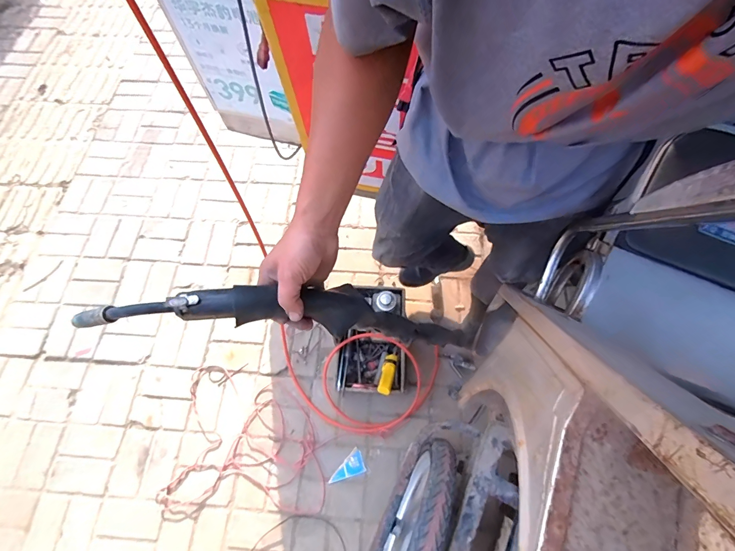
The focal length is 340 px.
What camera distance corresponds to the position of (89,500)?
1.027m

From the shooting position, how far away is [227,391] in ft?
3.783

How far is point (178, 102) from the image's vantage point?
158.6 cm

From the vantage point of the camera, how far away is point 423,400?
112.9 centimetres

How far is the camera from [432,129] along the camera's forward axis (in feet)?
1.694

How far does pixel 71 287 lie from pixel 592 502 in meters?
1.594

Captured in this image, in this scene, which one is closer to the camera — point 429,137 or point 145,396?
point 429,137

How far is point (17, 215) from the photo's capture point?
1.364 metres

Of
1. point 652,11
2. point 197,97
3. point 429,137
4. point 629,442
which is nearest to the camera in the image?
point 652,11

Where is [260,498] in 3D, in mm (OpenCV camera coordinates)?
(-320, 670, 1034)

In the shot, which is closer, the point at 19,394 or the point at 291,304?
the point at 291,304

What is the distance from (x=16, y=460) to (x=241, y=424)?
0.675 m

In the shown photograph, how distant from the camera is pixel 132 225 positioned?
1369 mm

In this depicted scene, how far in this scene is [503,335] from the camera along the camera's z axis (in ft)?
2.635

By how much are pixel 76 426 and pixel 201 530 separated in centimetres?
52.9

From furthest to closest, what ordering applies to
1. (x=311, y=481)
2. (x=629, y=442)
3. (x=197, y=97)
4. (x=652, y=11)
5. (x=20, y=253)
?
(x=197, y=97) → (x=20, y=253) → (x=311, y=481) → (x=629, y=442) → (x=652, y=11)

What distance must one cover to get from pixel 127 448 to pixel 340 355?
2.377 feet

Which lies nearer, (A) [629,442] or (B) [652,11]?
(B) [652,11]

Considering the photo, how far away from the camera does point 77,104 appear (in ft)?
5.074

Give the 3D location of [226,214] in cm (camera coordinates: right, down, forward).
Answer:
(-57.4, -24.8, 140.8)

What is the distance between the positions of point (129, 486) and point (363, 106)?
128.5 centimetres

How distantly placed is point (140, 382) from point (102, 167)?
939mm

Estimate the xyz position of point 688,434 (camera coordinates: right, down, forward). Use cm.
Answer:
(16.8, 8.3, 18.0)
